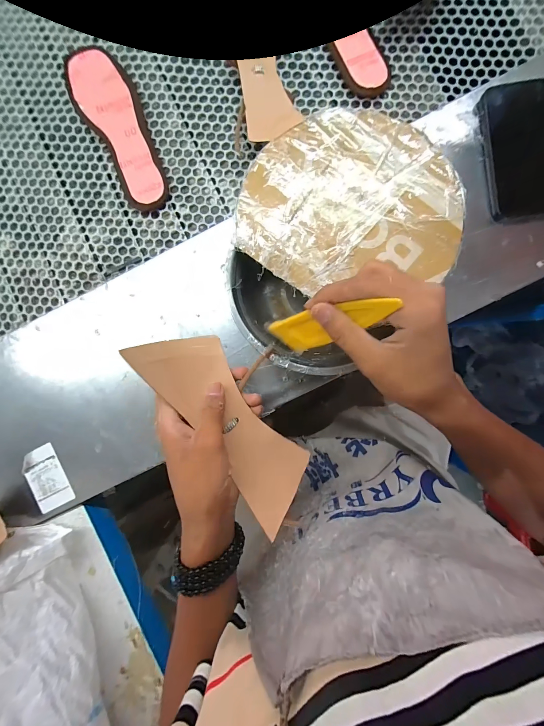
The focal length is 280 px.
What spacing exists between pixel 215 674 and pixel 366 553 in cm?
15.1

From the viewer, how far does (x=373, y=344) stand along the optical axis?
0.643 feet

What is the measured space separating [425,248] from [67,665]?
0.591 m

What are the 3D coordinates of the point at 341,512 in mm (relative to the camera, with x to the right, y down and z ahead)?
(72, 156, 291)

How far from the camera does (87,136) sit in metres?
0.406

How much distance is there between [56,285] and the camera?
401 mm

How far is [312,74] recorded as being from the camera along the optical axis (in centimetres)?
38.8

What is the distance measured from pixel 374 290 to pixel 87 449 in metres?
0.390

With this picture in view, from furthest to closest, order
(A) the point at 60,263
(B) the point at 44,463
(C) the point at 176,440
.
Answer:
(A) the point at 60,263, (B) the point at 44,463, (C) the point at 176,440

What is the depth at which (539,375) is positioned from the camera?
971 millimetres

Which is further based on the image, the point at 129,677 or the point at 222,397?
the point at 129,677

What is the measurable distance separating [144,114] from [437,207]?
41.5cm

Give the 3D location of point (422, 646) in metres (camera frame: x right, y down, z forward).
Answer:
(0.084, 0.158, 0.155)

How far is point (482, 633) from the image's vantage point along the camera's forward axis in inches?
5.92

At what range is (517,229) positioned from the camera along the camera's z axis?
0.337 metres

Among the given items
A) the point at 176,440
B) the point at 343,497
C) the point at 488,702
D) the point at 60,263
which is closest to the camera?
the point at 488,702

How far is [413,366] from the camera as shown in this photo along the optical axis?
0.190 m

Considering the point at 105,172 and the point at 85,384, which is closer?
the point at 85,384

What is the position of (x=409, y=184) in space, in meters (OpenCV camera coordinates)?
(0.141, -0.183, 0.285)

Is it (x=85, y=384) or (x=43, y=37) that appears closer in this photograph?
(x=85, y=384)

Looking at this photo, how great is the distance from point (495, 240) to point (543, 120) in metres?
0.150

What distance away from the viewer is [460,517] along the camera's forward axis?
0.750ft

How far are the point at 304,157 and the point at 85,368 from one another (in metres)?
0.361
